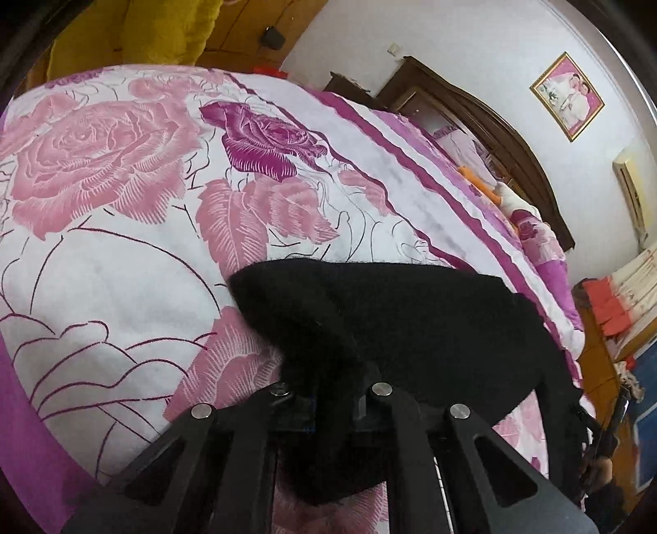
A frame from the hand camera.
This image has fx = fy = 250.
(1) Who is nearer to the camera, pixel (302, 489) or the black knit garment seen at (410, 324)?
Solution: pixel (302, 489)
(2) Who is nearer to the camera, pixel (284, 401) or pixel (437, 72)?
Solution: pixel (284, 401)
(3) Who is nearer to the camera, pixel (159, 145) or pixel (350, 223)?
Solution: pixel (159, 145)
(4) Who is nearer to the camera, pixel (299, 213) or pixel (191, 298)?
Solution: pixel (191, 298)
